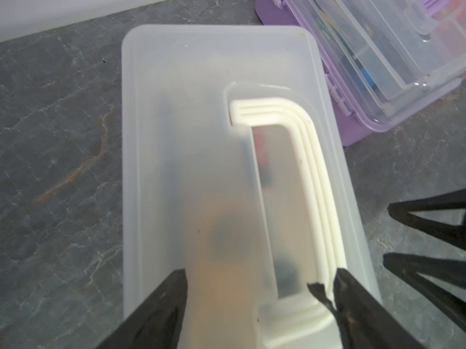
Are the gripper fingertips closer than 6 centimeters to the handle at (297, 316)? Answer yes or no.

yes

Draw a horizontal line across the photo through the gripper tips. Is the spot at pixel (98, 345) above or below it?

below

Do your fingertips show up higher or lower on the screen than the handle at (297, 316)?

higher

